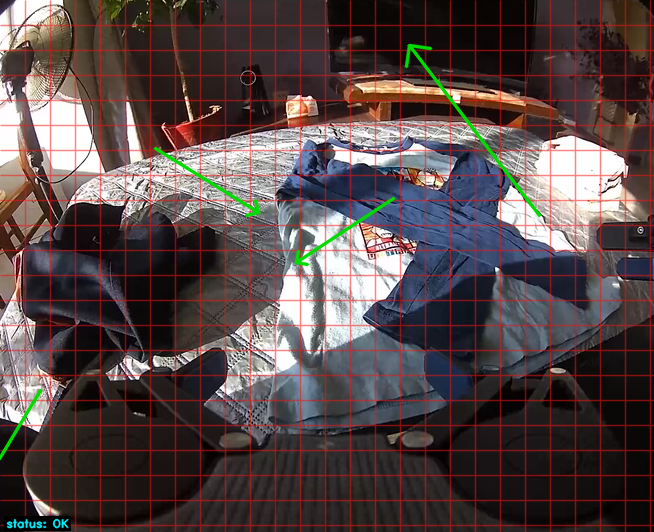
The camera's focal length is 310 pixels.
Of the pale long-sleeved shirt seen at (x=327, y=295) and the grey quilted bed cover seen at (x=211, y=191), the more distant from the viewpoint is the grey quilted bed cover.
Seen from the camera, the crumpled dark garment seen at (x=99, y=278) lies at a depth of nine inches.
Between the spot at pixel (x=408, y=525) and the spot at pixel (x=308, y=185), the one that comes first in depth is the spot at pixel (x=408, y=525).
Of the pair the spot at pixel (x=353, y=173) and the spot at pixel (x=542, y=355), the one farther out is the spot at pixel (x=353, y=173).
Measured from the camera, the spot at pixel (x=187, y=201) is eighteen inches away.
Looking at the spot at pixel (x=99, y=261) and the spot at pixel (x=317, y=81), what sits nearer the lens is the spot at pixel (x=99, y=261).
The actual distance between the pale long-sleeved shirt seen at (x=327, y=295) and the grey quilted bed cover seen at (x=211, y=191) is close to twelve inches.
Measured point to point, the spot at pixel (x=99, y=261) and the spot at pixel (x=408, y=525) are twelve inches apart.
